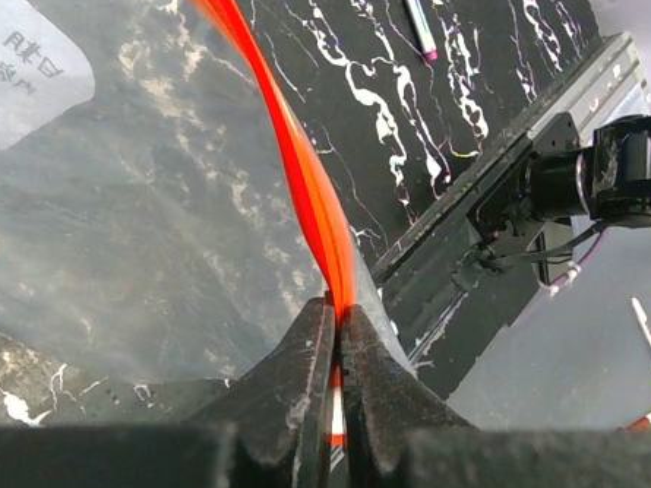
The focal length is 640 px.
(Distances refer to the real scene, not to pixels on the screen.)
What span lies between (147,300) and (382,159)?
21.1 cm

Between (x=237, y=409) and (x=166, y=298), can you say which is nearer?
(x=237, y=409)

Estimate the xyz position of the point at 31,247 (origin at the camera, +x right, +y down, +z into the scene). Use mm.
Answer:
(-148, 2, 322)

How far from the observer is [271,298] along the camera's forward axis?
414 millimetres

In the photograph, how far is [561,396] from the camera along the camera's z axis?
627 mm

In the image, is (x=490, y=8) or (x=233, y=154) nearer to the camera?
(x=233, y=154)

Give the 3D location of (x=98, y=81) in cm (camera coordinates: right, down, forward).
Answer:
(-12.4, -8.9, 34.6)

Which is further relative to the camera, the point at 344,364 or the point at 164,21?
the point at 164,21

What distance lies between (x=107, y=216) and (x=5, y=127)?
0.067m

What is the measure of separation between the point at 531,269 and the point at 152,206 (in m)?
0.381

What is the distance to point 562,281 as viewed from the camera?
63.1 centimetres

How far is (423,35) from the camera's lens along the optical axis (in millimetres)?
508

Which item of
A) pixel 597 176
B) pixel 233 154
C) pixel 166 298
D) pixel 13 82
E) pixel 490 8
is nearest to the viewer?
pixel 13 82

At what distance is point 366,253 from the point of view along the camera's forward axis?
0.466 meters

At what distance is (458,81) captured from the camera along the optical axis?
54.5cm

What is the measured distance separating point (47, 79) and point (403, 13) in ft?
0.942

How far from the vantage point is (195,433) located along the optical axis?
0.038 metres

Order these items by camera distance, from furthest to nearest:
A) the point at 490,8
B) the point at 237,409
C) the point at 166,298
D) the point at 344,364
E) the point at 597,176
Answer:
the point at 490,8, the point at 597,176, the point at 166,298, the point at 344,364, the point at 237,409

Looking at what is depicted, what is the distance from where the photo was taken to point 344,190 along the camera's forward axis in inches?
17.96

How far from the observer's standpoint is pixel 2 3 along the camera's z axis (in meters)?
0.319

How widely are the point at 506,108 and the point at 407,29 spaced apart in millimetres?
142

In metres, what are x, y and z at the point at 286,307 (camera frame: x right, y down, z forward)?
(-0.026, 0.042, 0.420)

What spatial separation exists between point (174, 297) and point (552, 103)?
45.2 centimetres
